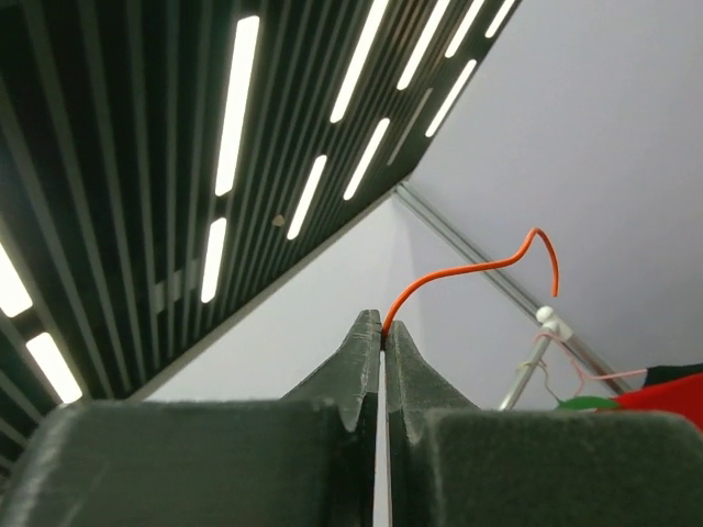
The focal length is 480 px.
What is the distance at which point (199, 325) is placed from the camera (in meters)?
4.372

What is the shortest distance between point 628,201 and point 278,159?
276.8cm

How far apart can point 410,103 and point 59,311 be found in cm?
336.8

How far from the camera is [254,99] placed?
8.468 feet

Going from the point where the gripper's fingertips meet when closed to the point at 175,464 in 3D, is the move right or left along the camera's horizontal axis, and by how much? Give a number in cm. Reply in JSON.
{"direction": "left", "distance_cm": 2.2}

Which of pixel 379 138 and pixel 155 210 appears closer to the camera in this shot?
pixel 155 210

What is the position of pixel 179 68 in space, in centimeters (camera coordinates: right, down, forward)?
(-72.8, -83.1, 207.5)

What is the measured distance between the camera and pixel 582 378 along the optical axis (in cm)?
99.8

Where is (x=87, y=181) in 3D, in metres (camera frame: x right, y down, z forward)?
(-1.109, -0.345, 2.075)

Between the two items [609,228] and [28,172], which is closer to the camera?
[609,228]

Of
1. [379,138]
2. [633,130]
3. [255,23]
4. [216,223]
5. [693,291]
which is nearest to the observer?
[633,130]

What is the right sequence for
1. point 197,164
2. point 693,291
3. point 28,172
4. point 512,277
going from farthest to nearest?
point 197,164 → point 28,172 → point 512,277 → point 693,291

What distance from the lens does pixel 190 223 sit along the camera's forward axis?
2.946m

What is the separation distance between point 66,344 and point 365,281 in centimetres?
259.0

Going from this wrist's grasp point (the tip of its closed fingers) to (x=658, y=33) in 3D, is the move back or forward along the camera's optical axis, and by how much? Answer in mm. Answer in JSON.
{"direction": "forward", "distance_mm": 487}

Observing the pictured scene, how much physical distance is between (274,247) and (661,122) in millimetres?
3954

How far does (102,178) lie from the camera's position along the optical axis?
212.3 cm

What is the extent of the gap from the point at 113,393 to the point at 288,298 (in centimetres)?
359.8

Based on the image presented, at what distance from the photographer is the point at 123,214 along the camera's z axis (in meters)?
2.413

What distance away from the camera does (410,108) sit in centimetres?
462.6

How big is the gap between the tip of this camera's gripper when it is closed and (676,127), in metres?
0.751

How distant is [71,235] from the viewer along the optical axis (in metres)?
2.228

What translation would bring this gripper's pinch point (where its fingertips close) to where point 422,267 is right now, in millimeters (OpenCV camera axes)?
(141, -12, 853)

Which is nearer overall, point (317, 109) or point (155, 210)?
point (155, 210)

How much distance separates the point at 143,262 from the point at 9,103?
1.456 m

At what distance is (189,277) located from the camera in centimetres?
351.1

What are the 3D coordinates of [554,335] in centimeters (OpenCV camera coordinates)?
(32.9, 11.7, 74.4)
